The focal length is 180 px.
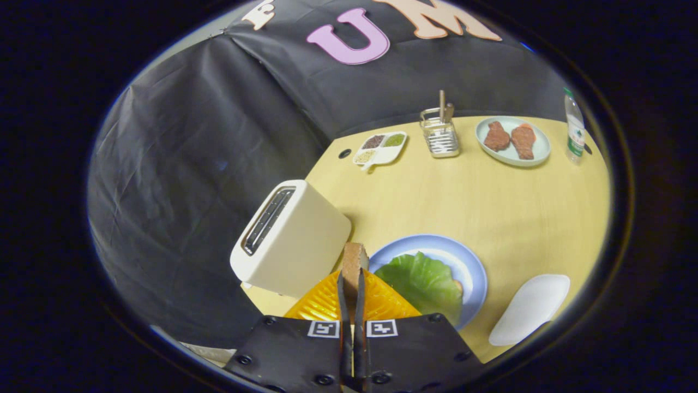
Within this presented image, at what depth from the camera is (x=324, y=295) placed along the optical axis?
0.099m

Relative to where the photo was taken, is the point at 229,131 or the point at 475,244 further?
the point at 229,131

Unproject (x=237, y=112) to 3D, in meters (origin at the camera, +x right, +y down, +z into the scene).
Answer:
(-0.542, -0.483, 0.593)

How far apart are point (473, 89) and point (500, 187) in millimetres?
455

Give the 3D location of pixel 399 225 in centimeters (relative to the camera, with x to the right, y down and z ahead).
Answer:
(9.0, 5.0, 34.2)

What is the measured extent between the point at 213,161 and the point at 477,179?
89.8 centimetres

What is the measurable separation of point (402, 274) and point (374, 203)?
209 millimetres

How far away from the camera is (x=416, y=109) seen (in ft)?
1.996

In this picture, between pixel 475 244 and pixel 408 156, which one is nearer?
pixel 475 244

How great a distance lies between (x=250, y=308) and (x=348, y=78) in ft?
4.384

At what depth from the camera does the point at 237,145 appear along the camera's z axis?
0.631 metres

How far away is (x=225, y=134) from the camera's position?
58.0 cm

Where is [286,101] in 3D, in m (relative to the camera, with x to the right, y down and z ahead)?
(-0.357, -0.613, 0.741)

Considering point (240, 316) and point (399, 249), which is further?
point (240, 316)

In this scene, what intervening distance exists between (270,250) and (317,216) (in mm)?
108

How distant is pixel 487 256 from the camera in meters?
0.211

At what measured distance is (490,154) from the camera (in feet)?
0.984

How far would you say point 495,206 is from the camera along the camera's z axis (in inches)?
9.75

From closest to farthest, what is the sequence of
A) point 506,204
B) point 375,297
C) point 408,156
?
point 375,297, point 506,204, point 408,156

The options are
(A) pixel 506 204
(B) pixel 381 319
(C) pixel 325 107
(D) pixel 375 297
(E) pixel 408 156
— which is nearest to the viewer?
(B) pixel 381 319

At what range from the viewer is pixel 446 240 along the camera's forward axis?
25.0cm

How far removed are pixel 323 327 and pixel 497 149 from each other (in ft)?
1.497

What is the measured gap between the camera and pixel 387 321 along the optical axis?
66 mm
